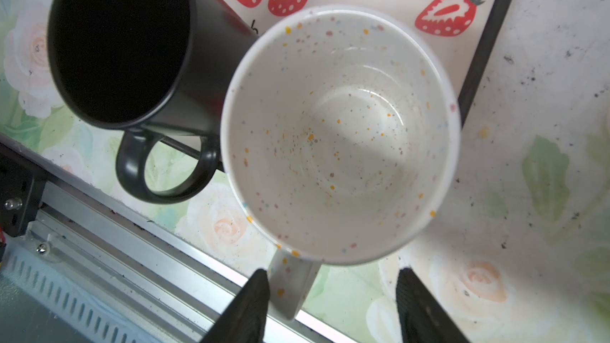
[INFO] the white speckled mug aperture needed: 8.7 cm
[INFO] distance camera to the white speckled mug: 15.9 cm
